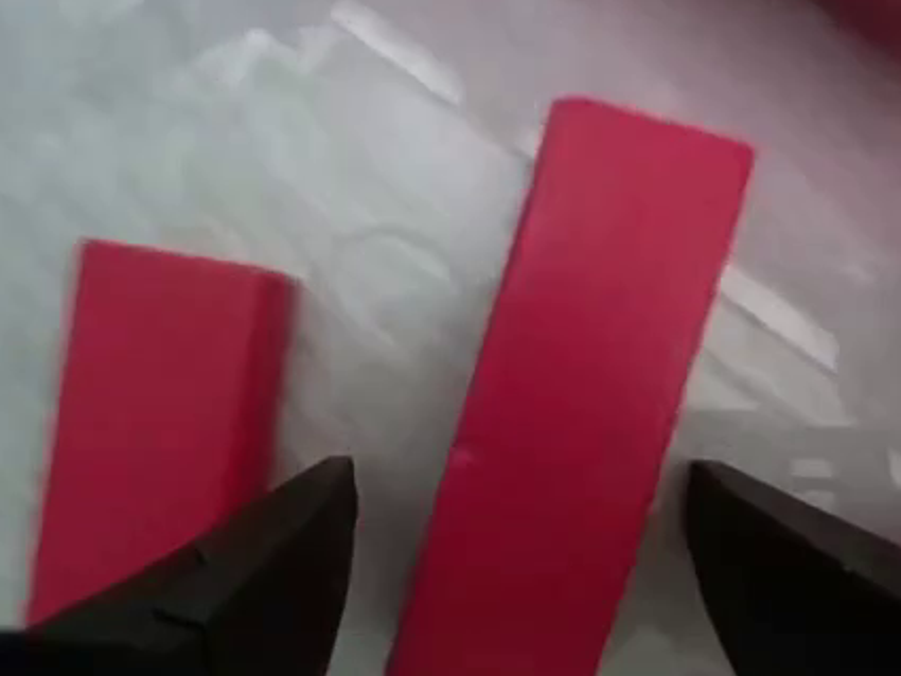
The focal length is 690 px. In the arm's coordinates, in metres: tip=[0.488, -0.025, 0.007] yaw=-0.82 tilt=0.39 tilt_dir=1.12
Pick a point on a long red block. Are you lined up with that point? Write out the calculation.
Long red block: at (577, 403)
Going straight down, the gripper lands at: (531, 489)
Error right in the image ≈ 0.007 m
Error up in the image ≈ 0.014 m
Image right, in the arm's axes = (cos(yaw), sin(yaw)) = (cos(-0.82), sin(-0.82)) = (0.682, -0.731)
Image up, in the arm's axes = (-sin(yaw), cos(yaw)) = (0.731, 0.682)
Move = error right × image right + error up × image up = 0.007 × (0.682, -0.731) + 0.014 × (0.731, 0.682) = (0.015, 0.004) m
Goal = tip + move = (0.488, -0.025) + (0.015, 0.004) = (0.503, -0.021) m
Distance to move = √(0.015² + 0.004²) = 0.016 m
Lined up (within 0.02 m)? 0.016 < 0.02, so yes
